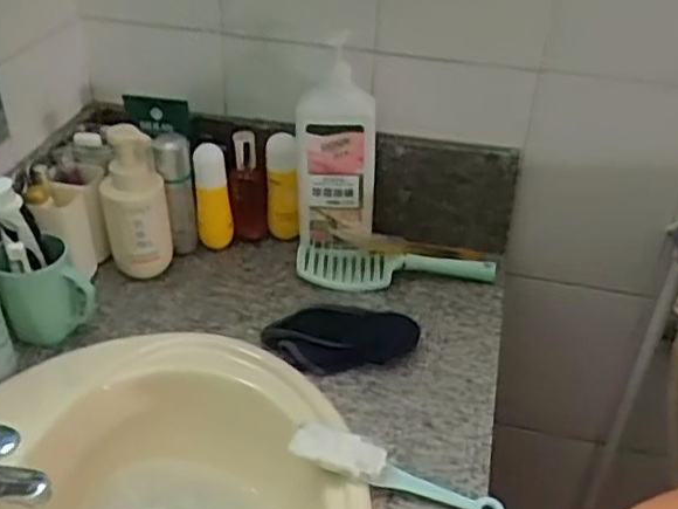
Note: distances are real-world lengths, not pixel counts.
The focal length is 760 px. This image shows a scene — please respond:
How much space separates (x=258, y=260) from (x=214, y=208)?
0.09 metres

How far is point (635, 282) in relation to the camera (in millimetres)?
1040

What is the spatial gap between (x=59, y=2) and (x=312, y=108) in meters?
0.39

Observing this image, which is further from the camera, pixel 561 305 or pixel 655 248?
pixel 561 305

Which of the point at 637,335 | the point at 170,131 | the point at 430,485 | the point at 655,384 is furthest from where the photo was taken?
the point at 637,335

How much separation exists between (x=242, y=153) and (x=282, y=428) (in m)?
0.34

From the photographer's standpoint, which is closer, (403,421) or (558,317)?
(403,421)

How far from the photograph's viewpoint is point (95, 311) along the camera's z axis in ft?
2.92

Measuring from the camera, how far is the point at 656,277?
1.02 m

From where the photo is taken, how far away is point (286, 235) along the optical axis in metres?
1.01

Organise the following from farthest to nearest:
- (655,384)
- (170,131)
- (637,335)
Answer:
(637,335), (655,384), (170,131)

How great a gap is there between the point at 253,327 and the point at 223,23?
1.191 ft

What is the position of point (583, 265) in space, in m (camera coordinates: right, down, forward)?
(0.332, 0.014, 1.026)

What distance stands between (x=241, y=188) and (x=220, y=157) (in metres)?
0.05

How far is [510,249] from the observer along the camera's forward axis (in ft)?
3.30

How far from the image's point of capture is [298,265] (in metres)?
0.97

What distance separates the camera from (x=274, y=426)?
787mm

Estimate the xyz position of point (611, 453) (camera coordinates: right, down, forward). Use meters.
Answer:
(0.430, 0.313, 1.190)

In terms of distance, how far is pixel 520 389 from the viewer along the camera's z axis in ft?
4.40

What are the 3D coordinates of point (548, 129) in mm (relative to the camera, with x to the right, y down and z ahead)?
(293, -175, 1058)

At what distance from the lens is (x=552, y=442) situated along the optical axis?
1.24 m

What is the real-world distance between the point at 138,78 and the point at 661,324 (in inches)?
30.71
